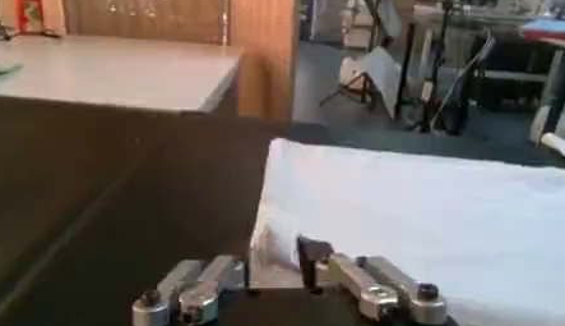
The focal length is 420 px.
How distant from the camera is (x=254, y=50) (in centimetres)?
112.5

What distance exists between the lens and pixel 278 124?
565 mm

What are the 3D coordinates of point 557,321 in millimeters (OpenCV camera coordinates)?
(165, 95, 266)

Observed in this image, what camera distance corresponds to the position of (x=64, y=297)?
0.831 ft

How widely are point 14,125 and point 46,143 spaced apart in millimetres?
79

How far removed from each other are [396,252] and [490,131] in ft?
10.512

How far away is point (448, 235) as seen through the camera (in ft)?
1.133

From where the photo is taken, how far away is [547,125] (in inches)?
90.07

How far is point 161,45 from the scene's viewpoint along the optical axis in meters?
1.050

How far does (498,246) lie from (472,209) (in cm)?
5.2

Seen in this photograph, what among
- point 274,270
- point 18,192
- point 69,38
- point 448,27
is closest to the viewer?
point 274,270

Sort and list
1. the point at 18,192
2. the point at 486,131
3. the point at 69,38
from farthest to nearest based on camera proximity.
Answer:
the point at 486,131
the point at 69,38
the point at 18,192

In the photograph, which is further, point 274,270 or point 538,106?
point 538,106

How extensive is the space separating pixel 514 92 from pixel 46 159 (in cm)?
424.4

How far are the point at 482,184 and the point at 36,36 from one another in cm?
109.7

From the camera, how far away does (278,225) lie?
1.112ft

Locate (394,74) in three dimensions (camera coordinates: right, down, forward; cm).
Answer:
(87.7, -69.5, 335.0)

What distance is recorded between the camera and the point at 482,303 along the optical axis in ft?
0.901

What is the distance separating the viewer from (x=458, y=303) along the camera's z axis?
0.897ft

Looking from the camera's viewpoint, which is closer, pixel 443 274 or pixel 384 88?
pixel 443 274

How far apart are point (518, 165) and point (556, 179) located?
0.163 ft

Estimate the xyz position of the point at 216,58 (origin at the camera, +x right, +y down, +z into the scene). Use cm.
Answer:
(-15.4, -24.1, 95.4)

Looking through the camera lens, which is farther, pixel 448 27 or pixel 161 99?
pixel 448 27
